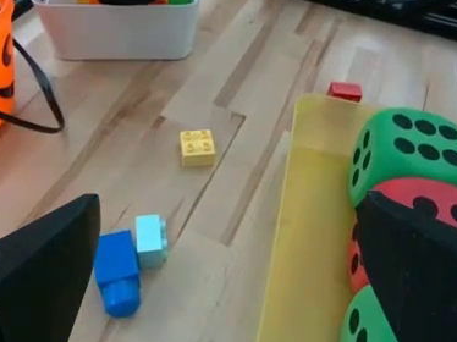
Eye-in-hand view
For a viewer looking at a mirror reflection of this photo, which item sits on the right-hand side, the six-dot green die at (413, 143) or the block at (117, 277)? the block
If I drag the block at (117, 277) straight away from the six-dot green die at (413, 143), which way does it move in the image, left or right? left
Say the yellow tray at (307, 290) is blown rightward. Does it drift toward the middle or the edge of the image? the edge
